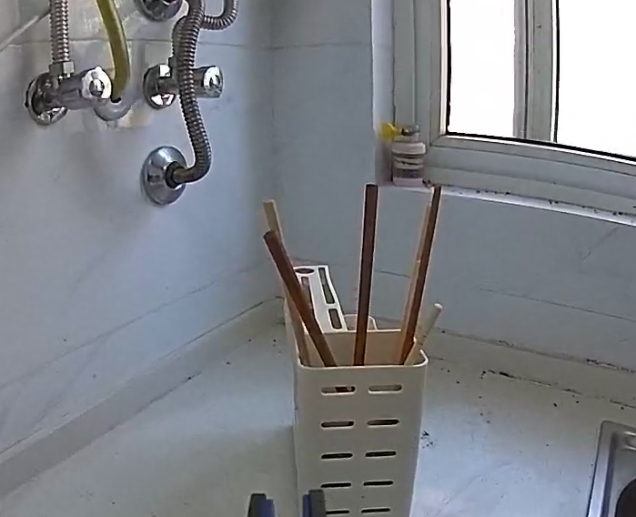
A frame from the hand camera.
How far does the camera sit from the white slotted utensil holder at (x=362, y=461)? Answer: 13.4 inches
Say the depth of point (x=123, y=469). Answer: 19.1 inches
Estimate how far from the lens point (x=570, y=449) is. Answer: 20.4 inches
depth of point (x=552, y=207) Answer: 25.2 inches
If I drew a straight line from the white slotted utensil holder at (x=362, y=461) to point (x=552, y=207), how long would it be? Answer: 17.4 inches
the camera and point (x=315, y=278) less than 10 inches apart? Write 1 for yes and 0 for no. Answer: 0
distance from camera to point (x=93, y=35)? Answer: 19.1 inches
please estimate depth for point (x=272, y=55) Answer: 29.6 inches
